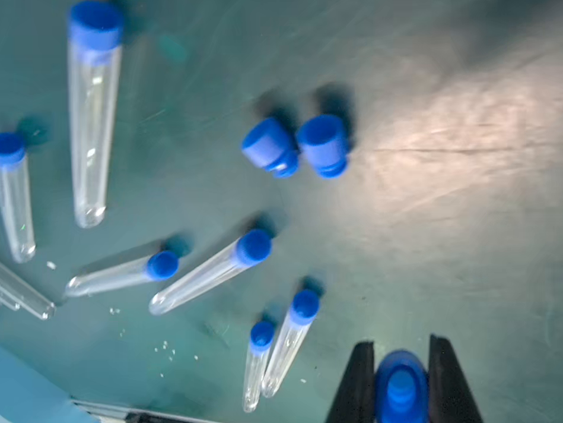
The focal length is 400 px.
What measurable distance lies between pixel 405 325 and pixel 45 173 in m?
0.237

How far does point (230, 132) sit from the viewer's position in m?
0.181

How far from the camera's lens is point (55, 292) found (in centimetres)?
47.3

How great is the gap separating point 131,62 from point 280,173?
7.7 cm

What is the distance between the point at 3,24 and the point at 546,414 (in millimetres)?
324

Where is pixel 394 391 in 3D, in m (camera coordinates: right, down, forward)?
(0.023, 0.033, 0.083)

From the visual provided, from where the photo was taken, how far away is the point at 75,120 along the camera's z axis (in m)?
0.226

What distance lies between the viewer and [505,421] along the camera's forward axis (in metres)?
0.235

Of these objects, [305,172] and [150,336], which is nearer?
[305,172]

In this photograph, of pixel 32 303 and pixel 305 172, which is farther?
pixel 32 303

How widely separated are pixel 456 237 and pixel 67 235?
0.296m

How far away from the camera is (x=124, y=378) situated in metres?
0.606

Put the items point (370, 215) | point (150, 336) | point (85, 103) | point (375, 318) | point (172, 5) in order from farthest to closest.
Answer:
1. point (150, 336)
2. point (375, 318)
3. point (85, 103)
4. point (370, 215)
5. point (172, 5)

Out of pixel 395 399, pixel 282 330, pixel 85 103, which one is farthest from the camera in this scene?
pixel 282 330

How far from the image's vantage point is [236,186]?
0.675 feet

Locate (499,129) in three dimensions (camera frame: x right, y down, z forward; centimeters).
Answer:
(6.8, -2.3, 11.2)

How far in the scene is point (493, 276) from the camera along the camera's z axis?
6.21 inches

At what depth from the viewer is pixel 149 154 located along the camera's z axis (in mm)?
224

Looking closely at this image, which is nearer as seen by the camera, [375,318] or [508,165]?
[508,165]

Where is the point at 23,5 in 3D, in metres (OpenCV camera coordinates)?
(-0.104, -0.082, 0.193)

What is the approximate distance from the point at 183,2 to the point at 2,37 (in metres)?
0.115

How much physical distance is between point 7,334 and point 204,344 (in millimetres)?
468

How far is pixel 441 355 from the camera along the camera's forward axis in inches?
3.21
